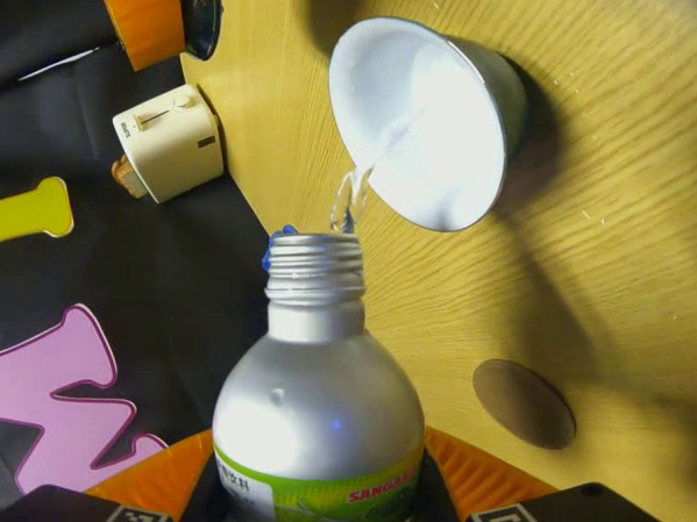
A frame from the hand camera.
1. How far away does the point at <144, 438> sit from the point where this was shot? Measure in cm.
About 40.2 centimetres.
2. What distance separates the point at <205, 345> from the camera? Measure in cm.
About 51.7 centimetres.
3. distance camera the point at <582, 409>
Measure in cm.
About 19.9 centimetres.
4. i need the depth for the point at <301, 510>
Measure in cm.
About 7.7 centimetres.
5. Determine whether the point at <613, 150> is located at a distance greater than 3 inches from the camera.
Yes.
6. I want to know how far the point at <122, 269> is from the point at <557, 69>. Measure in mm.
About 620 millimetres.
